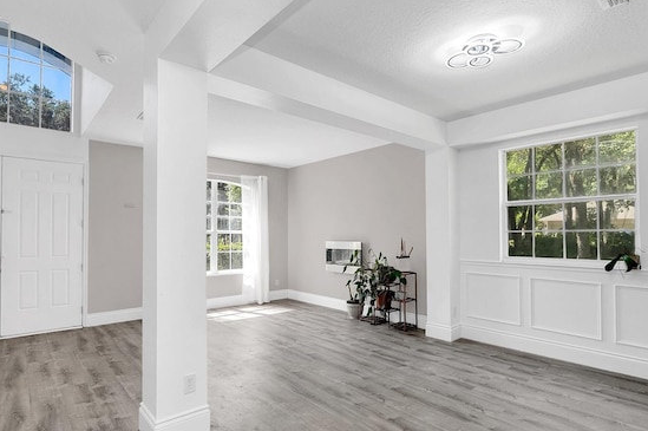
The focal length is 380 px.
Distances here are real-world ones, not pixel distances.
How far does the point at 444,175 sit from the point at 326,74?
2220mm

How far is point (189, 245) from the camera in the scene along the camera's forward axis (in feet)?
8.02

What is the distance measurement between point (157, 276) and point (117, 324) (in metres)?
3.92

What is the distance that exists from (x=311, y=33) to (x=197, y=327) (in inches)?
85.3

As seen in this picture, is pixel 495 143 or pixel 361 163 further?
pixel 361 163

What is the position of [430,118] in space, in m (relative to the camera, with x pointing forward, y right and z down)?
(4.63, 1.28, -1.16)

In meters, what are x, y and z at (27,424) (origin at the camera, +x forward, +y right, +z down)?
(2.57, -2.08, 1.47)

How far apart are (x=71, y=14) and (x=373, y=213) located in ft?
15.2

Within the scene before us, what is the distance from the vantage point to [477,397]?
10.1ft

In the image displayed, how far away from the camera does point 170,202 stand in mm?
2370

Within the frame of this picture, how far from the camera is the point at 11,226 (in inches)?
188

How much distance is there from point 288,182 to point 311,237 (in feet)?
4.43

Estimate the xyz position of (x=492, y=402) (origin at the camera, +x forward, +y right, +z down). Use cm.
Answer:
(299, 135, 149)

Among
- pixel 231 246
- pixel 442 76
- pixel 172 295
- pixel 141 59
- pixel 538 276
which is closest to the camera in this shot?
pixel 172 295

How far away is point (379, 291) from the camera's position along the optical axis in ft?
18.2

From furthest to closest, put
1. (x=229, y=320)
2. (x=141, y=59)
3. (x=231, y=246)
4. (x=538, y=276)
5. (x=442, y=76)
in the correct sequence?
(x=231, y=246)
(x=229, y=320)
(x=538, y=276)
(x=442, y=76)
(x=141, y=59)

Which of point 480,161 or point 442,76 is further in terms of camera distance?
point 480,161

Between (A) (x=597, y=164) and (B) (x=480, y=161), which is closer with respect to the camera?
(A) (x=597, y=164)

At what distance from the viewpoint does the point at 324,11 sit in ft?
8.07

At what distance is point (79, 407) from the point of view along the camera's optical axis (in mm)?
2823

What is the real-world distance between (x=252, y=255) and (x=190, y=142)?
4946 mm

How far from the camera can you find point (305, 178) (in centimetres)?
750

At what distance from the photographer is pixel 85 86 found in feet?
16.5
